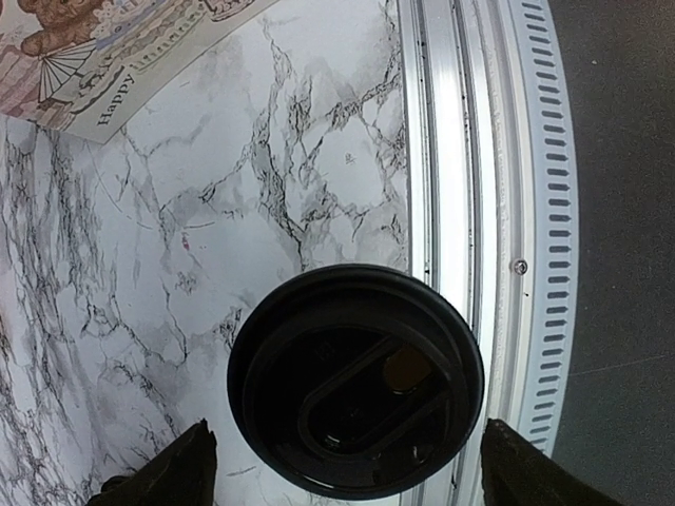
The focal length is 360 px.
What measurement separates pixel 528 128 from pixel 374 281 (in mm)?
186

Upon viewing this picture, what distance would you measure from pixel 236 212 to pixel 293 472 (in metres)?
0.16

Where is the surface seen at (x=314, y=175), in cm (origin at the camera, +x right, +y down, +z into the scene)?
(-1.8, -5.2, 21.6)

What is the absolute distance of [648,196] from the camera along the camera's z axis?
0.21 meters

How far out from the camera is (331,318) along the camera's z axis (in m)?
0.10

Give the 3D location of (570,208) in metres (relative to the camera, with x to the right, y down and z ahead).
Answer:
(0.160, -0.037, 0.216)

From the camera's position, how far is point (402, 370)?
0.331 feet

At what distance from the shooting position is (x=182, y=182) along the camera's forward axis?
218mm

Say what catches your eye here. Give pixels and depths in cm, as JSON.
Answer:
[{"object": "coffee cup", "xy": [355, 381], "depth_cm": 10.2}]

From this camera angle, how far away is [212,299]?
0.733ft

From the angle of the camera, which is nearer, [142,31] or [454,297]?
[142,31]

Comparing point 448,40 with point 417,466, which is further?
point 448,40

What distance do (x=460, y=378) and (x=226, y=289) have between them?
0.17 metres

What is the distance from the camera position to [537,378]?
0.23m

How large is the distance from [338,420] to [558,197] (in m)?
0.21

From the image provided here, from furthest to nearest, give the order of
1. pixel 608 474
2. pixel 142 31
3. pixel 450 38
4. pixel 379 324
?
pixel 608 474 > pixel 450 38 > pixel 142 31 > pixel 379 324

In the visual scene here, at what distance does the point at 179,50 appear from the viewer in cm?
19.1

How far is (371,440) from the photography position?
0.10 metres
